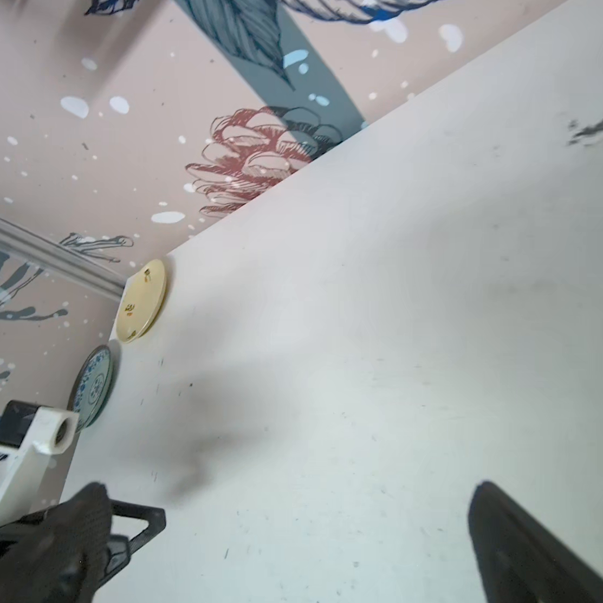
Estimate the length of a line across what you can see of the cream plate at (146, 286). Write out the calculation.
Physical span ~ 14.5 cm
Edge pixels: (129, 341), (154, 260)
Apparent span = sqrt((154 - 129)**2 + (341 - 260)**2) = 85 px
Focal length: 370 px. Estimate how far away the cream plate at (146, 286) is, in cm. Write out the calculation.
Distance from the camera = focal length * physical span / apparent span = 370 * 14.5 / 85 = 63.1 cm
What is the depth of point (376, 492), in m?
0.263
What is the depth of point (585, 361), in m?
0.212
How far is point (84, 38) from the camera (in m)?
0.403
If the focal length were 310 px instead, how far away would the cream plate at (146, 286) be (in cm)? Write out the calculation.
Distance from the camera = focal length * physical span / apparent span = 310 * 14.5 / 85 = 52.9 cm
